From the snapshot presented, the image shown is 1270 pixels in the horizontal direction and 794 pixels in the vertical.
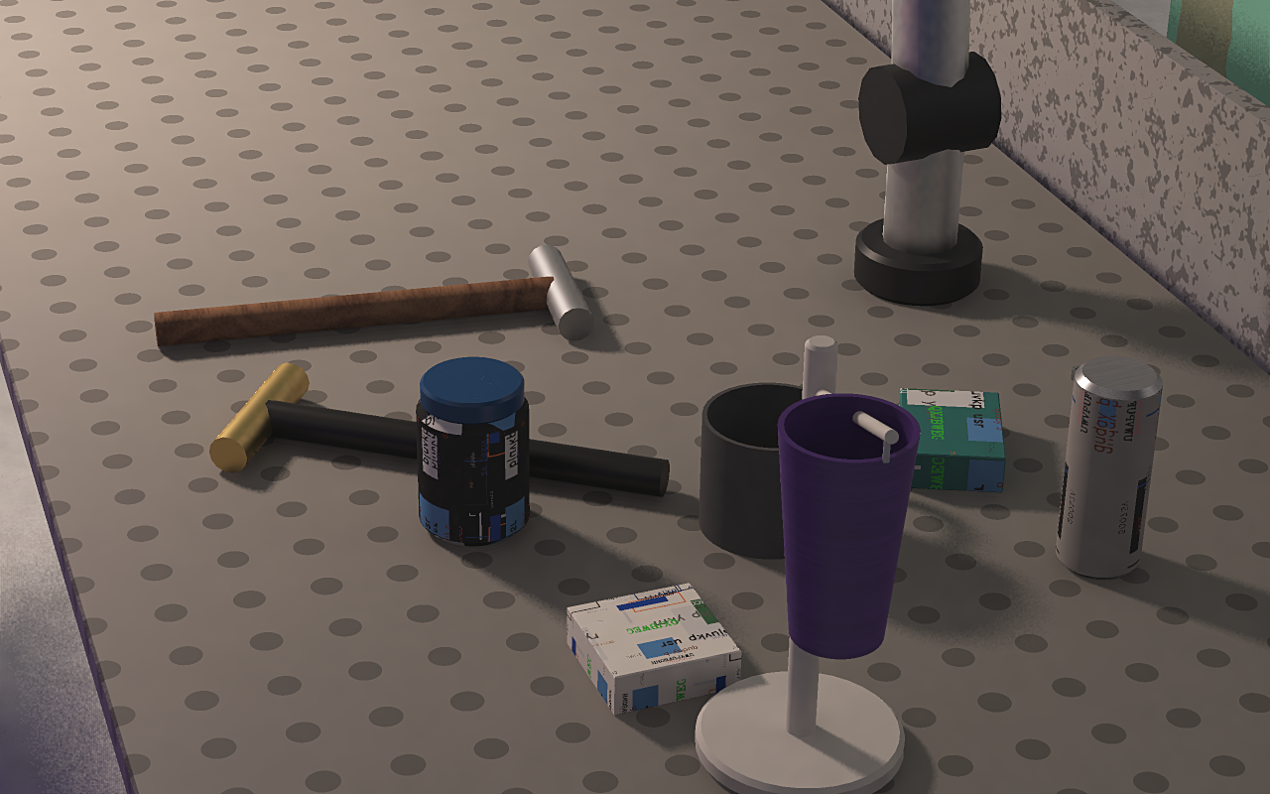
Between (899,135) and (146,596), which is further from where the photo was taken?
(899,135)

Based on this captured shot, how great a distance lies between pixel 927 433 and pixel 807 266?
317mm

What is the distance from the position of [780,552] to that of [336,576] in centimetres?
27.8

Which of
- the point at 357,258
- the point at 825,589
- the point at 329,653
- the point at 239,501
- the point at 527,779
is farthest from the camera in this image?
the point at 357,258

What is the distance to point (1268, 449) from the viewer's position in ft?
5.792

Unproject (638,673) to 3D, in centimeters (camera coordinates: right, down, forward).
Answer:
(0.2, 15.7, 147.3)

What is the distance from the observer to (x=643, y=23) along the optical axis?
2474mm

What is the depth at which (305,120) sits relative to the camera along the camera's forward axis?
2.250m

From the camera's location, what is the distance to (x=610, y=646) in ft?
4.907

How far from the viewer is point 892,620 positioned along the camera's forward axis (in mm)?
1572

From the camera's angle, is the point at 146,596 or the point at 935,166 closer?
the point at 146,596

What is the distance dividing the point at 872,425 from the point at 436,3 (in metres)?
1.404

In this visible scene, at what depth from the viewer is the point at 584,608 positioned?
1530 millimetres

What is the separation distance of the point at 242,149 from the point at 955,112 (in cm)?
64.2

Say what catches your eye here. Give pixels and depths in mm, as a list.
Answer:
- box (957,440): 1715 mm
- hammer (392,308): 1893 mm

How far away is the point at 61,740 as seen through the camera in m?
2.944

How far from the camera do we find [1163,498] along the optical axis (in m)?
1.705

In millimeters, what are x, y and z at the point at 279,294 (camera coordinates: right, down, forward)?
(-268, -77, 1951)
